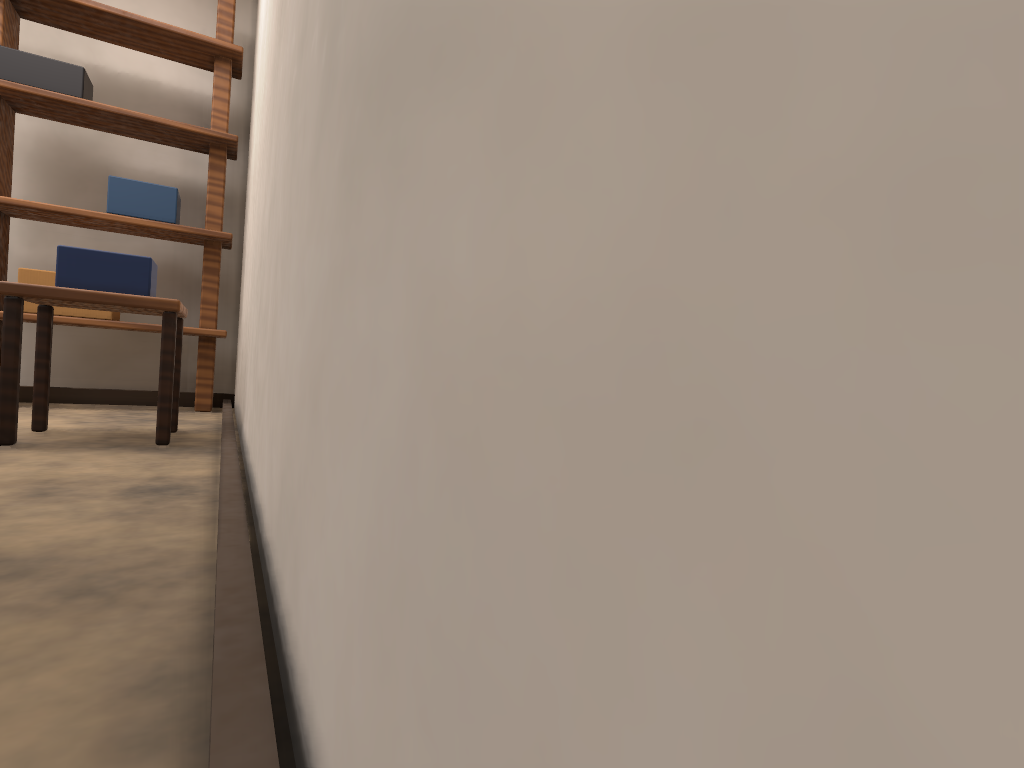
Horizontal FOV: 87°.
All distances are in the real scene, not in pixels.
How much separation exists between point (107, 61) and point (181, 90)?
346 millimetres

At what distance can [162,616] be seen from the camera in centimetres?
64.2

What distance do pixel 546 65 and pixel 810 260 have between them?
0.09m

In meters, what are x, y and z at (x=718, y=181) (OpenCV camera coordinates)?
(0.032, -0.031, 0.083)

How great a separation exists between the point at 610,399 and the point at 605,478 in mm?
15

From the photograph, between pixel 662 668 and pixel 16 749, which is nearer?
pixel 662 668

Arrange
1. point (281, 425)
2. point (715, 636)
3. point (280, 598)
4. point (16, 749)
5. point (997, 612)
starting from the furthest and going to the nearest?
point (281, 425) > point (280, 598) > point (16, 749) > point (715, 636) > point (997, 612)

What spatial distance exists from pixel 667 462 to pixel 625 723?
4.7 centimetres

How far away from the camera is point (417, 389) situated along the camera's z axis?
206 millimetres

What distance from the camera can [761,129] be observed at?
0.08 m

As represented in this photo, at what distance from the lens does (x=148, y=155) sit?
3014 millimetres

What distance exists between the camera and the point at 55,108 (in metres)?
2.53

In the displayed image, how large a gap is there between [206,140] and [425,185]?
10.563 ft

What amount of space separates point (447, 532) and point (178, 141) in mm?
3420

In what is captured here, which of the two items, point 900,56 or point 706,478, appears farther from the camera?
point 706,478

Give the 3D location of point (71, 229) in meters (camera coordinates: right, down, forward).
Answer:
(-2.334, -0.819, 2.873)

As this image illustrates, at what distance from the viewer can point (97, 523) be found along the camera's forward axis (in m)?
0.96

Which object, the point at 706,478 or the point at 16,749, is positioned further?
the point at 16,749

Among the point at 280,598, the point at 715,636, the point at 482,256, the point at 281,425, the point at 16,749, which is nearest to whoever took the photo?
the point at 715,636

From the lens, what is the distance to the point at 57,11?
2525mm

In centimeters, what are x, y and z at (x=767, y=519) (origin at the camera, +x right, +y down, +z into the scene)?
(3.4, 1.8, 7.3)

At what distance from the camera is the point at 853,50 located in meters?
0.07

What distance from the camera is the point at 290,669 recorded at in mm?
476
